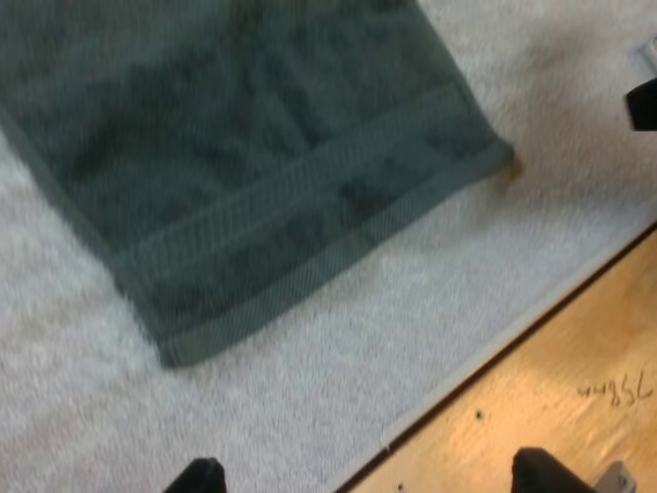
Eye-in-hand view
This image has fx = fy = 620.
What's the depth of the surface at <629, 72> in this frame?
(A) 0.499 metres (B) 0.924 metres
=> A
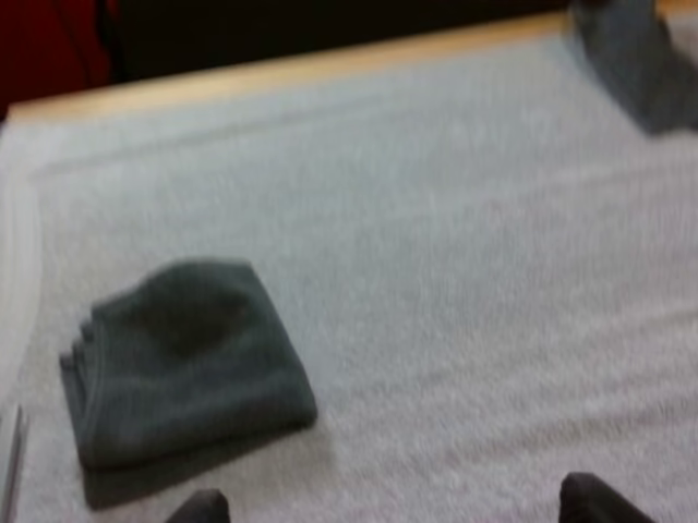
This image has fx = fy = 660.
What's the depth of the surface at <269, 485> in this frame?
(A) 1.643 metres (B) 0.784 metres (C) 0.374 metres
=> C
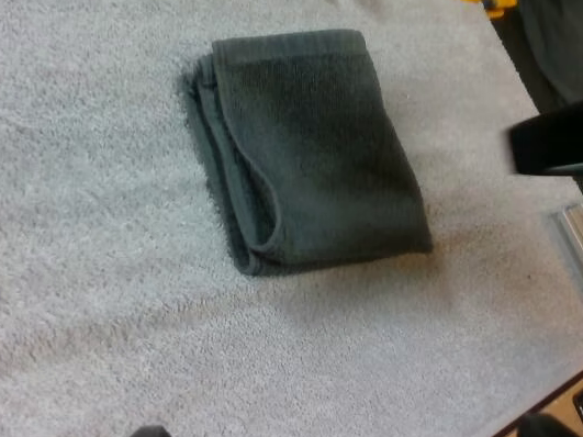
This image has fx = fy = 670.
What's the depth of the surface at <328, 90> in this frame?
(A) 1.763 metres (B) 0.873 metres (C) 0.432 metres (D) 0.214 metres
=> C
